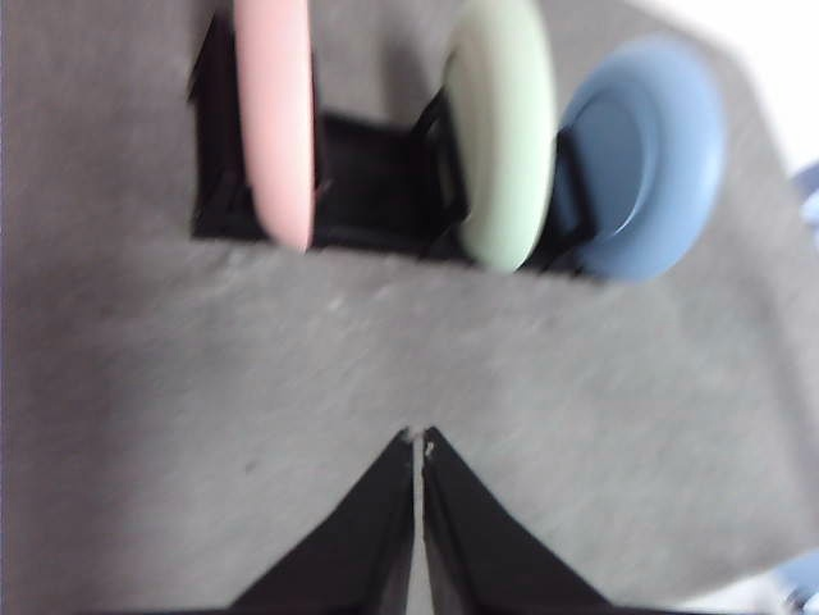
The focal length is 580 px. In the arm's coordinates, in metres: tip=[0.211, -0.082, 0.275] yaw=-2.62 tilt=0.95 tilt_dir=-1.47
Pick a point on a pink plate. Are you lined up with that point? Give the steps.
Pink plate: at (271, 26)
Spot straight below the gripper: (191, 548)
Offset right in the image ≈ -0.034 m (as if seen from straight overhead; perspective puts the point's pixel right of the landing spot)
Offset up in the image ≈ 0.191 m
Image right, in the arm's axes = (cos(yaw), sin(yaw)) = (cos(-2.62), sin(-2.62)) = (-0.867, -0.498)
Image up, in the arm's axes = (-sin(yaw), cos(yaw)) = (0.498, -0.867)
Move = offset right · image right + offset up · image up = -0.034 · (-0.867, -0.498) + 0.191 · (0.498, -0.867) = (0.125, -0.149) m
Target = tip + move = (0.211, -0.082) + (0.125, -0.149) = (0.336, -0.231) m
Distance to move = √(0.125² + (-0.149)²) = 0.194 m
Lined up (within 0.02 m)? 0.194 ≥ 0.02, so no
